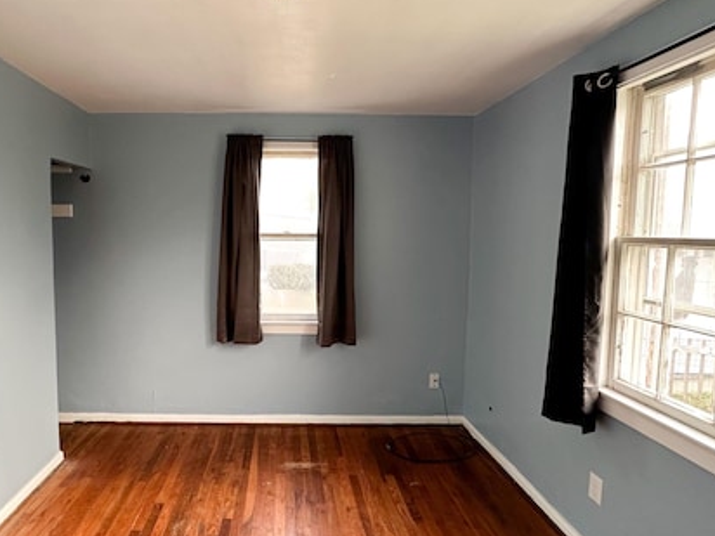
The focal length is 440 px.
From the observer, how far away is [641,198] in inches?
83.5

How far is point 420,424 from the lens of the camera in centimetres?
365

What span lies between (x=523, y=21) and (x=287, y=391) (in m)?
2.78

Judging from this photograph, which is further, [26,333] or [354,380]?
[354,380]

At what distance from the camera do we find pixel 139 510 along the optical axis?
2223mm

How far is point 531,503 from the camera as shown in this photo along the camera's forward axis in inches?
106

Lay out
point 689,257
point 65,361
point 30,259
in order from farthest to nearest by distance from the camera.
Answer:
1. point 65,361
2. point 30,259
3. point 689,257

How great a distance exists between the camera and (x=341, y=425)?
11.5ft

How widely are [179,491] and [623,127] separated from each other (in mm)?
2916

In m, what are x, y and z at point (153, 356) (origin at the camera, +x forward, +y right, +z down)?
(3.22, -1.63, 0.70)

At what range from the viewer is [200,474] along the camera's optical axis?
2632mm

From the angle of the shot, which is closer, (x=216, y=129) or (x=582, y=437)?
(x=582, y=437)

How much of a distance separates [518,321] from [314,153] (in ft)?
6.04

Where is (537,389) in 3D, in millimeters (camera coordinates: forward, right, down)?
(2694, 962, 683)

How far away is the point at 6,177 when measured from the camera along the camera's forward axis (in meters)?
2.02

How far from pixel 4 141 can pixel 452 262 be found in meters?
3.09

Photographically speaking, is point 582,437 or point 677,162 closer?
point 677,162

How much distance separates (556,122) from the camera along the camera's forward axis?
255 cm

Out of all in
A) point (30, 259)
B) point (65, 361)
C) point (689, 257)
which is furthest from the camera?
point (65, 361)

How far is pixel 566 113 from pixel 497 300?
1265 millimetres

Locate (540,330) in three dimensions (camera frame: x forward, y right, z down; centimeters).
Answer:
(266, 97, 35)

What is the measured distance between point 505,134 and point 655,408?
1.82 meters

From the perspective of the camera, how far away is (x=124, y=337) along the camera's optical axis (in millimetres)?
3168
